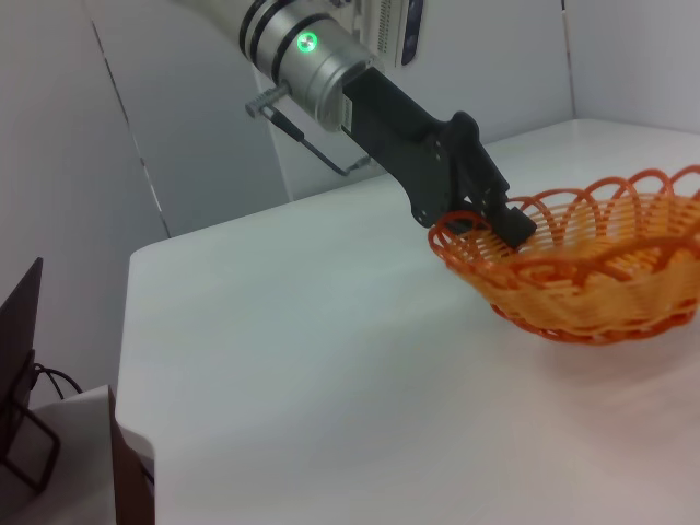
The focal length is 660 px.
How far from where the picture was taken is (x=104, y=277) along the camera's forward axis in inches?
45.01

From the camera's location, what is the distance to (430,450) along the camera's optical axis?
318 millimetres

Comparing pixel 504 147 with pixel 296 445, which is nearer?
pixel 296 445

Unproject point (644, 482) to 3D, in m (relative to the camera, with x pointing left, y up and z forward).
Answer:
(-0.115, -0.088, 0.268)

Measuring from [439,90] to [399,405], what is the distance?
575 mm

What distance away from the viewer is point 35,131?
1.043 meters

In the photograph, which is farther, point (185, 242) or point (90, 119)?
point (90, 119)

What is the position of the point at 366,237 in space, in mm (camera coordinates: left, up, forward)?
(-9, 25, 628)

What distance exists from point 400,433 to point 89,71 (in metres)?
0.907

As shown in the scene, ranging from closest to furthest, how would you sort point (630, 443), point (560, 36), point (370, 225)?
1. point (630, 443)
2. point (370, 225)
3. point (560, 36)

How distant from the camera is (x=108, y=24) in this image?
3.292 ft

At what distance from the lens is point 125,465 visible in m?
0.774

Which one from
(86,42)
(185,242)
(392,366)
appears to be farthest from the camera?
(86,42)

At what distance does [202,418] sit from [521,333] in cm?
19.6

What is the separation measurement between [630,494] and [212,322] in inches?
13.57

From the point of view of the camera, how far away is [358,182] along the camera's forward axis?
85.5cm

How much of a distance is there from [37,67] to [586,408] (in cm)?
98.6

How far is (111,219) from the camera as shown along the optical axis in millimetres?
1114

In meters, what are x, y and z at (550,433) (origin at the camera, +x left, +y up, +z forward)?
(-0.090, -0.079, 0.309)

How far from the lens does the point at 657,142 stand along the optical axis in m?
0.699

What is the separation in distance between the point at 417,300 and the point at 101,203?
791mm

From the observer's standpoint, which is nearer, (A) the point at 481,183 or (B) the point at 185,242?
(A) the point at 481,183

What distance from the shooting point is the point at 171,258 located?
711mm
